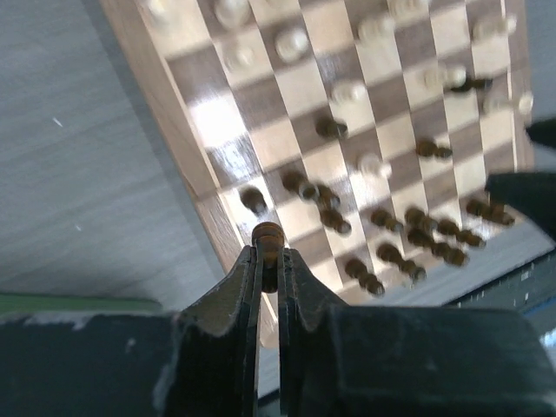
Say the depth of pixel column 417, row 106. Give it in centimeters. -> Estimated at 25.7 centimeters.
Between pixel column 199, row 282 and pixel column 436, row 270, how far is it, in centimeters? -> Roughly 23.3 centimeters.
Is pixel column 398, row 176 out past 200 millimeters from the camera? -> Yes.
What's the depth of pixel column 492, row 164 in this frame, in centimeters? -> The camera is 29.3 centimeters from pixel column 492, row 164.
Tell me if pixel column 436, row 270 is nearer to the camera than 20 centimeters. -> No.
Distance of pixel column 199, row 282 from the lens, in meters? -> Roughly 0.278 meters from the viewpoint.
